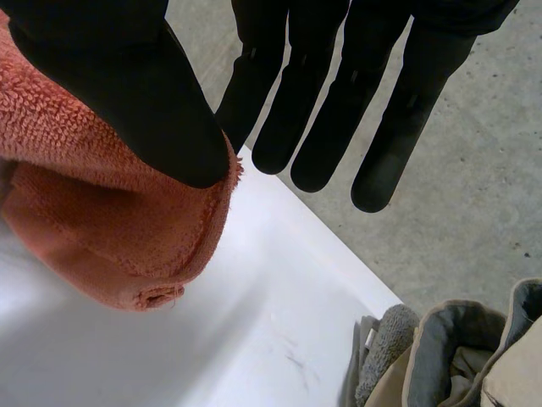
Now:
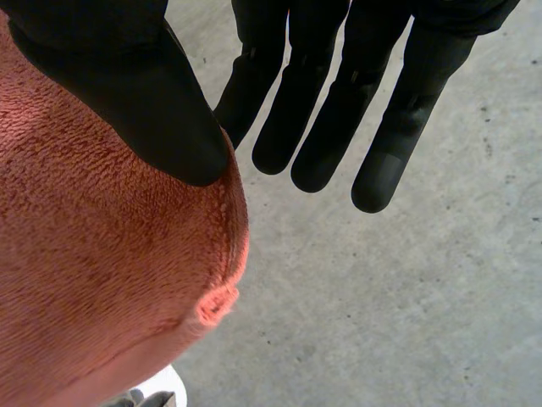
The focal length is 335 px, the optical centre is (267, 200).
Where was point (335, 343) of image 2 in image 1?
out of view
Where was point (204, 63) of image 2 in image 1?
out of view
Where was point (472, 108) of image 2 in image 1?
out of view
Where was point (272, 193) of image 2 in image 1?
[502, 58]
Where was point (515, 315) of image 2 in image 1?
out of view
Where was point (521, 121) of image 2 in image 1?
out of view
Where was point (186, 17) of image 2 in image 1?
out of view
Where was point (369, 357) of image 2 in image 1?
out of view
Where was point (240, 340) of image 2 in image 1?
[485, 257]
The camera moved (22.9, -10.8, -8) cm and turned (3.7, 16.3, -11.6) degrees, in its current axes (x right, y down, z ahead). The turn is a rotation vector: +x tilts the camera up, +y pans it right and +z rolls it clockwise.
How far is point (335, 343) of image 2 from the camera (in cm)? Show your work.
In image 1: out of view, so can't triangulate
Estimated depth ≈ 70.5 cm
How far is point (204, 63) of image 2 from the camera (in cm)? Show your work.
In image 1: out of view, so can't triangulate
Estimated depth ≈ 66.8 cm
